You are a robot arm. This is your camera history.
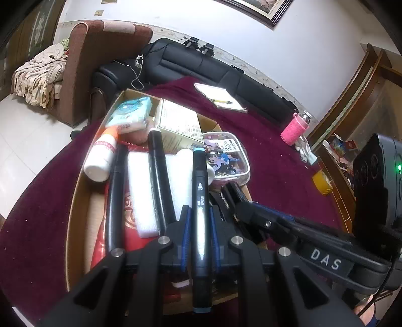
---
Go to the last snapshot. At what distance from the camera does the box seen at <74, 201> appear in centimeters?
About 9.7 cm
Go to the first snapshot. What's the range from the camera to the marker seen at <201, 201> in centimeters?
About 12.1 cm
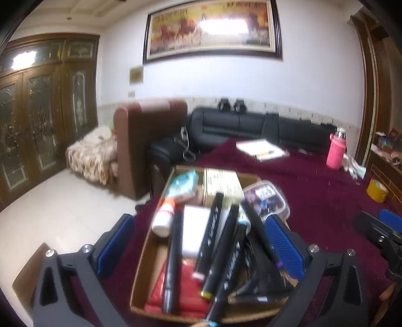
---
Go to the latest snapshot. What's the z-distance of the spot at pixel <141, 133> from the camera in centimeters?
About 128.0 cm
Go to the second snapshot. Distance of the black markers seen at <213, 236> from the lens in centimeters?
About 17.2 cm
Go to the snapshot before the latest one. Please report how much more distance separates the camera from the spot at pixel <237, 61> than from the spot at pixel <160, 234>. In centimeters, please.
About 126.0 cm
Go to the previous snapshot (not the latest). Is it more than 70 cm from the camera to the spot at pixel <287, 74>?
Yes
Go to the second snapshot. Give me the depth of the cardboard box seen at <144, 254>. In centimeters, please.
About 16.4 cm
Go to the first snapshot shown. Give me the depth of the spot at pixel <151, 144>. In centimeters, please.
About 14.3 cm
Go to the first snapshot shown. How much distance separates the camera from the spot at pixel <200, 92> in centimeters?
About 52.7 cm
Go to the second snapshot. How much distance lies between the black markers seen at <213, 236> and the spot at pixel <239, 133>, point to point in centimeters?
About 149.1 cm
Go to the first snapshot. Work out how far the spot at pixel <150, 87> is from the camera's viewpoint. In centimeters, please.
About 120.5 cm
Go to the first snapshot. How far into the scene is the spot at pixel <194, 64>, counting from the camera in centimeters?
About 123.5 cm
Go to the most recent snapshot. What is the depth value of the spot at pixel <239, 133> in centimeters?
About 153.8 cm
